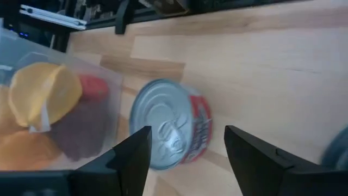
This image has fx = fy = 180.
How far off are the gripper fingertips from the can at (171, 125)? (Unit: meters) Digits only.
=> 0.054
